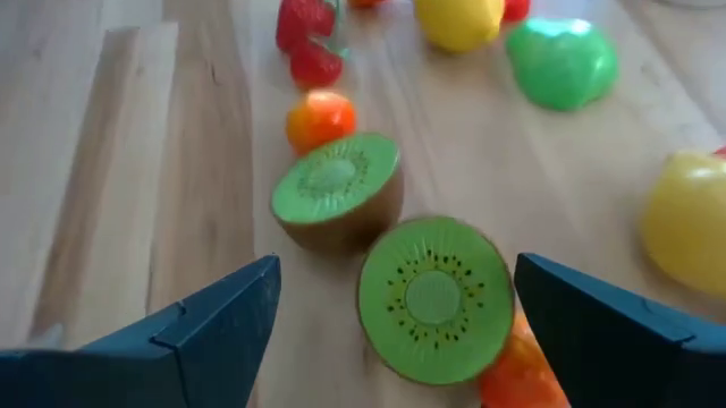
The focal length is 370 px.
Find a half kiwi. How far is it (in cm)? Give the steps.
Location: (435, 287)
Edge pixels: (419, 218), (452, 382)
Size in pixels = sqrt((452 - 419)**2 + (382 - 218)**2) = 167 px
True size ~ 4.9 cm
Distance = focal length * true size / size in pixels = 370 * 4.9 / 167 = 10.9 cm
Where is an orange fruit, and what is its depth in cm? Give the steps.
Location: (321, 118)
Edge pixels: (287, 132), (351, 103)
Size in pixels = sqrt((351 - 287)**2 + (132 - 103)**2) = 70 px
True size ~ 3.1 cm
Distance = focal length * true size / size in pixels = 370 * 3.1 / 70 = 16.4 cm
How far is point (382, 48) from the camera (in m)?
0.21
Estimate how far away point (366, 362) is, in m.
0.13
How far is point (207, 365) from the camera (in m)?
0.07
